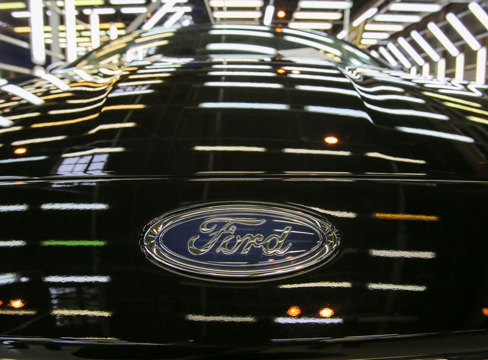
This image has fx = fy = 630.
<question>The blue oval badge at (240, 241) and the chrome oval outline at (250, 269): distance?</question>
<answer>0.022 metres</answer>
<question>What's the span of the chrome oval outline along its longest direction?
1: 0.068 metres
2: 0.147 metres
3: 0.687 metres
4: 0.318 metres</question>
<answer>2</answer>
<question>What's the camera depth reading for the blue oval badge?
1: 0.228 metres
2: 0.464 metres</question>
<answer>2</answer>
